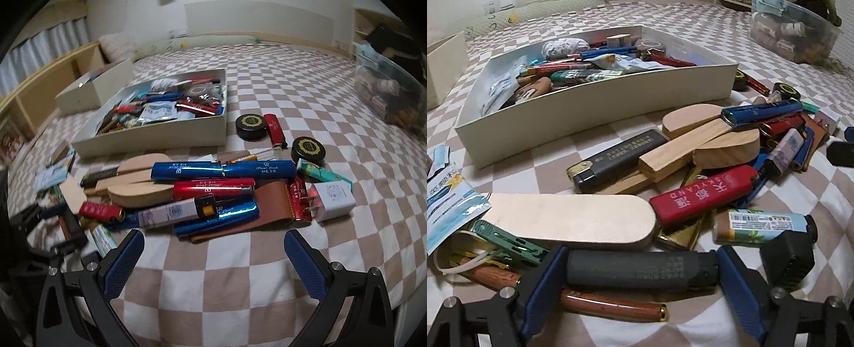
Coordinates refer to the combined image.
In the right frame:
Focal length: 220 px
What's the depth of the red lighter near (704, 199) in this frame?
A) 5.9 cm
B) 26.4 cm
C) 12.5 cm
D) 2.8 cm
C
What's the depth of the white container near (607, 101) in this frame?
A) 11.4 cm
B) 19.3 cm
B
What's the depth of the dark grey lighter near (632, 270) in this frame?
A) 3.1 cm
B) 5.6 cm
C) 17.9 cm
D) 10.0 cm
D
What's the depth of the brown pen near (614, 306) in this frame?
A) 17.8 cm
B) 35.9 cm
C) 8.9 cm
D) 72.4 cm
C
